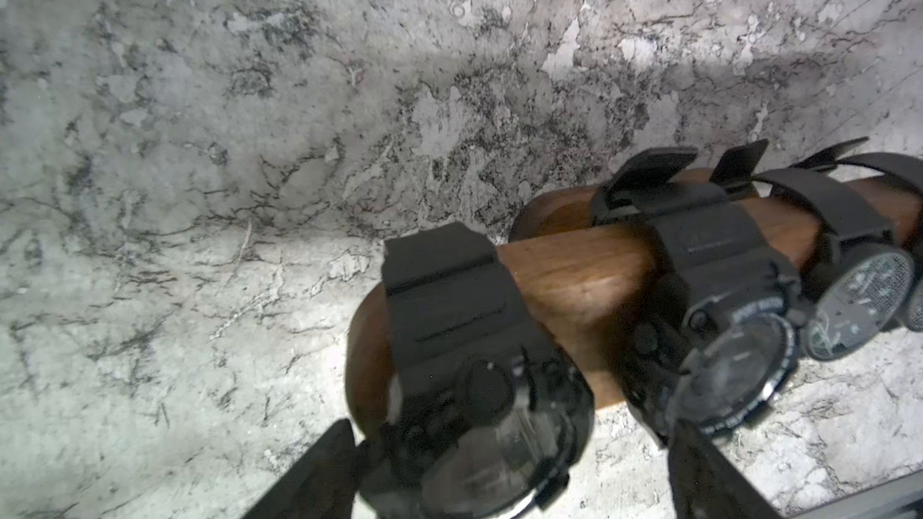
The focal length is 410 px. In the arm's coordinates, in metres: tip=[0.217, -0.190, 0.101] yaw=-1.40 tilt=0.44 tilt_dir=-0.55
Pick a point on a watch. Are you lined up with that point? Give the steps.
Watch: at (477, 423)
Spot straight below the gripper: (504, 439)
Gap right in the image ~ -0.010 m
Gap up in the image ~ 0.015 m
Image right, in the arm's axes = (cos(yaw), sin(yaw)) = (cos(-1.40), sin(-1.40)) = (0.170, -0.985)
Image up, in the arm's axes = (-sin(yaw), cos(yaw)) = (0.985, 0.170)
Move = gap right * image right + gap up * image up = -0.010 * (0.170, -0.985) + 0.015 * (0.985, 0.170) = (0.013, 0.012) m
New position = tip + move = (0.217, -0.190) + (0.013, 0.012) = (0.230, -0.178) m
Length of the move = sqrt(0.013**2 + 0.012**2) = 0.018 m
Lined up (within 0.02 m)? 0.018 < 0.02, so yes
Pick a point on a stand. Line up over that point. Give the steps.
Stand: at (578, 271)
Spot straight below the gripper: (504, 439)
Gap right in the image ~ 0.023 m
Gap up in the image ~ 0.033 m
Image right, in the arm's axes = (cos(yaw), sin(yaw)) = (cos(-1.40), sin(-1.40)) = (0.170, -0.985)
Image up, in the arm's axes = (-sin(yaw), cos(yaw)) = (0.985, 0.170)
Move = gap right * image right + gap up * image up = 0.023 * (0.170, -0.985) + 0.033 * (0.985, 0.170) = (0.036, -0.017) m
New position = tip + move = (0.217, -0.190) + (0.036, -0.017) = (0.253, -0.207) m
Length of the move = sqrt(0.036**2 + (-0.017)**2) = 0.040 m
Lined up before moving (within 0.02 m)? 0.040 >= 0.02, so no
